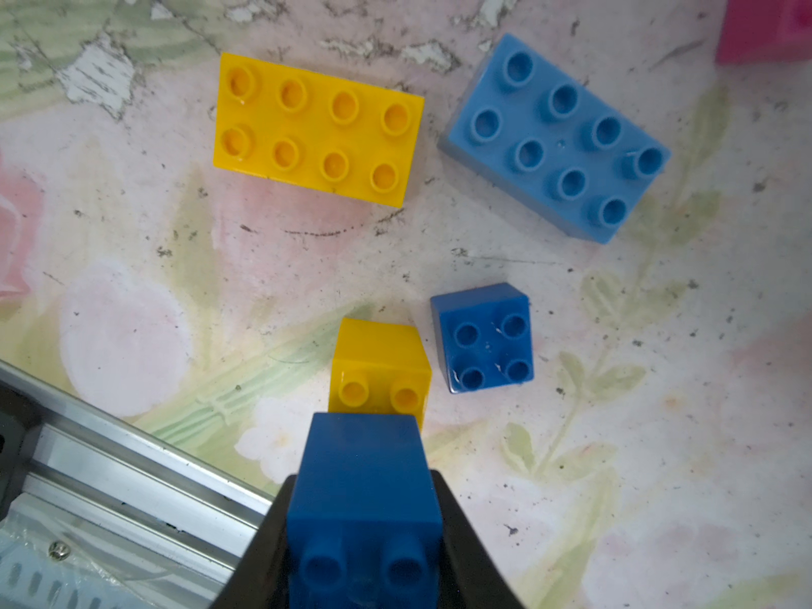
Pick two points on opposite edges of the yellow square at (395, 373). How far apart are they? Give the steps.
Real size ≈ 3.2 cm
Edges: (332, 362), (431, 380)
Size in the image = √((431 − 332)² + (380 − 362)²) = 101 px
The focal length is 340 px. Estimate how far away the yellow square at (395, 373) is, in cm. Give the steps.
Distance from the camera = focal length × real size ÷ size in the image = 340 × 3.2 ÷ 101 = 10.8 cm
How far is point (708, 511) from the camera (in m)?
0.163
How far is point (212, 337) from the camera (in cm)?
14.8
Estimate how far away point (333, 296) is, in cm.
14.1
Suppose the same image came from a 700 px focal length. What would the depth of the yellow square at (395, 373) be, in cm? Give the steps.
Distance from the camera = focal length × real size ÷ size in the image = 700 × 3.2 ÷ 101 = 22.2 cm
